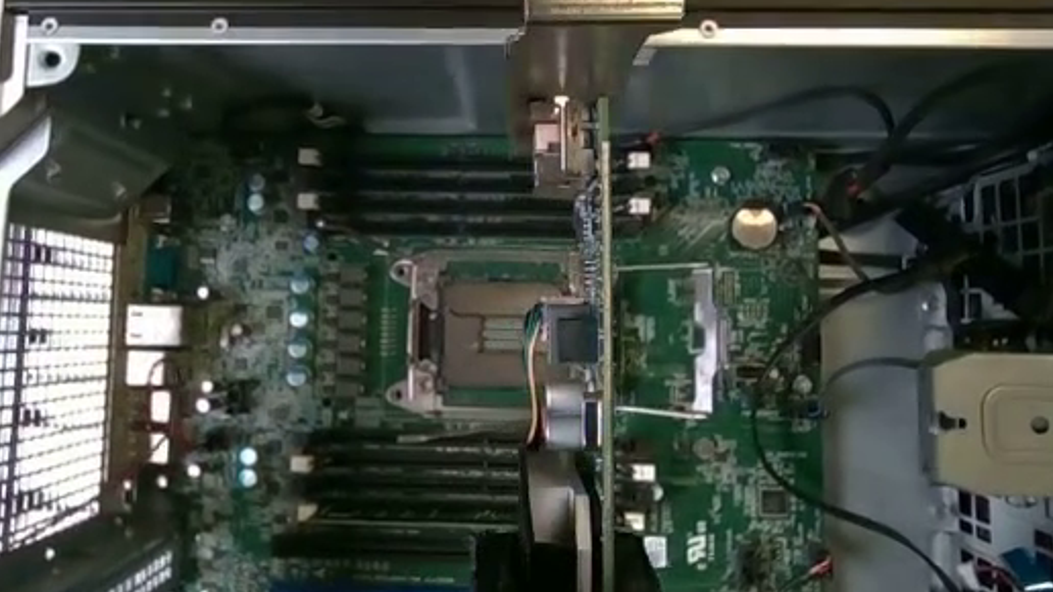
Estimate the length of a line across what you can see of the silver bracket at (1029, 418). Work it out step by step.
Physical span ≈ 4.7 cm
Edges: (1027, 492), (1031, 355)
Span in the image = sqrt((1031 - 1027)^2 + (492 - 355)^2) = 137 px
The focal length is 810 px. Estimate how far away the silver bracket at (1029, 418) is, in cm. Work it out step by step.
Distance = focal length * physical span / span in the image = 810 * 4.7 / 137 = 27.8 cm
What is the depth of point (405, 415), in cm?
36.2
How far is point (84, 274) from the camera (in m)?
0.315
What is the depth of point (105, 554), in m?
0.307
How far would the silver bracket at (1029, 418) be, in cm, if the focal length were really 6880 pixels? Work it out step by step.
Distance = focal length * physical span / span in the image = 6880 * 4.7 / 137 = 236.0 cm
